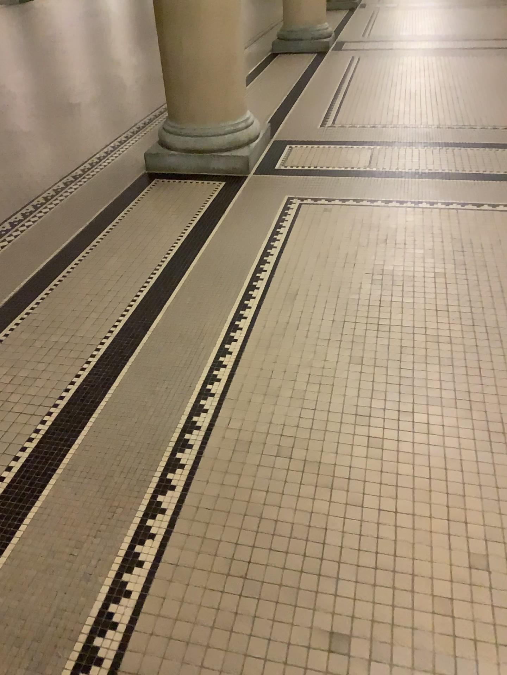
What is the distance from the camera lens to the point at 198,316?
2354 mm

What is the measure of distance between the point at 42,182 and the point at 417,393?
10.1 ft

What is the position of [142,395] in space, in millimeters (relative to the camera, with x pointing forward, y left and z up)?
(1959, 384, -228)

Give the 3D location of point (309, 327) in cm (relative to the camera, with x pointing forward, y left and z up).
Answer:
(225, -23, 1)

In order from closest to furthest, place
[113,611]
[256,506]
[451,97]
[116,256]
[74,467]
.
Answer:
1. [113,611]
2. [256,506]
3. [74,467]
4. [116,256]
5. [451,97]

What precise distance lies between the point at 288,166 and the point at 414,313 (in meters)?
1.87

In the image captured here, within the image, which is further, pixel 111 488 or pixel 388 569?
pixel 111 488

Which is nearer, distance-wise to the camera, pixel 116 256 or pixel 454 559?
pixel 454 559

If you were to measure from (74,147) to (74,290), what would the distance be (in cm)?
244

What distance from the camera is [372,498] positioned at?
1.56 meters

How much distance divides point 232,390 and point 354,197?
70.7 inches

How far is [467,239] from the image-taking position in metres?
2.79

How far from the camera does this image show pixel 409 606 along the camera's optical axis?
130cm

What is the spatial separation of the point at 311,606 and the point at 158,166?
10.2 ft

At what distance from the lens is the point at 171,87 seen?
3.54 meters

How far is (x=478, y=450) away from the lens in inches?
65.7

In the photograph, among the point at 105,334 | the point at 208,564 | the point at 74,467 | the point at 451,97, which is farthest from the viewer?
the point at 451,97

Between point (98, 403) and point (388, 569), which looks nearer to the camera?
point (388, 569)

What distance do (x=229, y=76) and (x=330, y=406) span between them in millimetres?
2540

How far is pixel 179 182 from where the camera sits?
371 cm

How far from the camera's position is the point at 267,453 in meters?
1.71

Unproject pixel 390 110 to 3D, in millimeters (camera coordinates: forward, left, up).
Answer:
(4754, -1174, 1864)

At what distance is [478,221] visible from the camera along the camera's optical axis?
296 cm
